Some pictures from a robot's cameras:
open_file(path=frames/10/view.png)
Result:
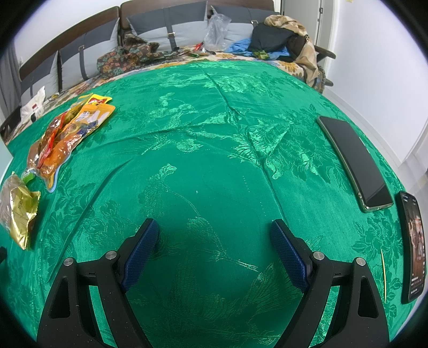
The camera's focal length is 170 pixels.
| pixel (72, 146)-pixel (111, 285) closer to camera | Pixel (111, 285). |
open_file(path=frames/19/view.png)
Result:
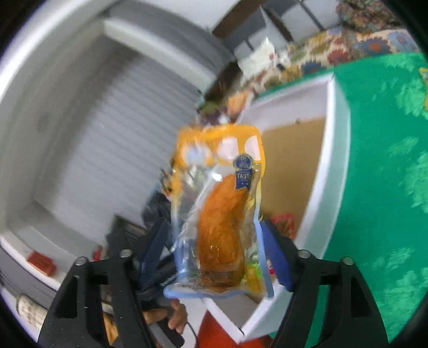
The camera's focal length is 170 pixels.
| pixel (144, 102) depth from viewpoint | 2.732 m. |
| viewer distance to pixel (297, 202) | 0.297 m. |
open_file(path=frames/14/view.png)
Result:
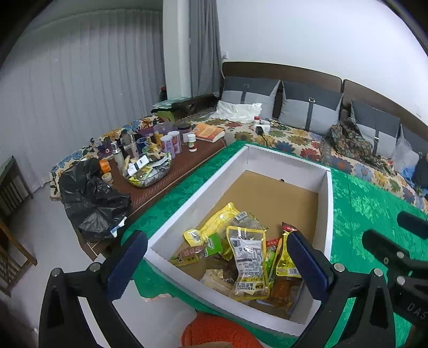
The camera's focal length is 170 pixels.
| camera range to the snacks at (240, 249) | 0.304 m. |
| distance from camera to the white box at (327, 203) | 0.334 m. |
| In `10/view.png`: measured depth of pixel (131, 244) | 0.079 m. |
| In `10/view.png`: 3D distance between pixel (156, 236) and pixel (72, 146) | 0.198 m. |
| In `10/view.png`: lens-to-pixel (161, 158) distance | 0.164 m. |
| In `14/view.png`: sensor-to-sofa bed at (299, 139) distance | 1.067 m. |
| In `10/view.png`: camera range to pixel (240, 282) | 0.093 m. |
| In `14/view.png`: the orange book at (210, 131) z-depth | 1.080 m. |
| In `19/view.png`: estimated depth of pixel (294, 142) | 0.377 m. |
